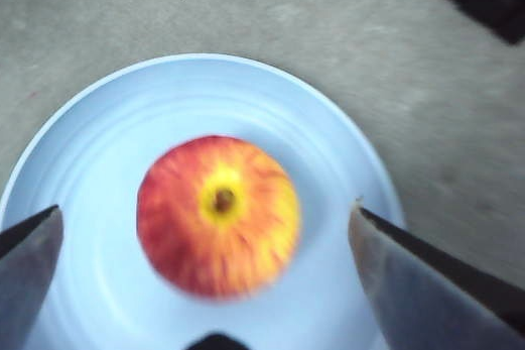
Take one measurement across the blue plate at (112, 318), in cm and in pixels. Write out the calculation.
Physical size ≈ 14.9 cm
Edges: (198, 54), (198, 338)
Size in the image = 338 − 54 = 284 px
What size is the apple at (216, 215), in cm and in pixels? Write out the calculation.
Physical size ≈ 6.7 cm
Edges: (181, 144), (254, 290)
Size in the image = √((254 − 181)² + (290 − 144)²) = 163 px
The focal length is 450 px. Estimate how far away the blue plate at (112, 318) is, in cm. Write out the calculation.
Depth = focal length × physical size / size in the image = 450 × 14.9 / 284 = 23.6 cm
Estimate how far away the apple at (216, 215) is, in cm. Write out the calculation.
Depth = focal length × physical size / size in the image = 450 × 6.7 / 163 = 18.5 cm
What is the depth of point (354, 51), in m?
0.28
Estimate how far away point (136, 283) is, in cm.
24.0
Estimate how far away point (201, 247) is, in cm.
17.8
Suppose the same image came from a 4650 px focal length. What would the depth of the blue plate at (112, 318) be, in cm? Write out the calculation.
Depth = focal length × physical size / size in the image = 4650 × 14.9 / 284 = 244.0 cm
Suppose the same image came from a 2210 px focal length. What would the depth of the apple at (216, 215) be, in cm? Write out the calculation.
Depth = focal length × physical size / size in the image = 2210 × 6.7 / 163 = 90.8 cm
